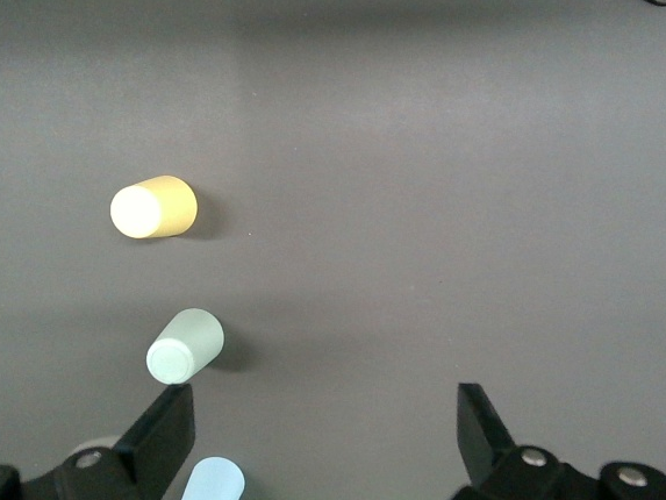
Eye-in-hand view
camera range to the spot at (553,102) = 527mm
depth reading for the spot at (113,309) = 602mm
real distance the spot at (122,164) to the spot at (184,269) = 151mm
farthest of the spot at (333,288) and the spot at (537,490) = The spot at (333,288)
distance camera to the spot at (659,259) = 555mm
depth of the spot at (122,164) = 565mm
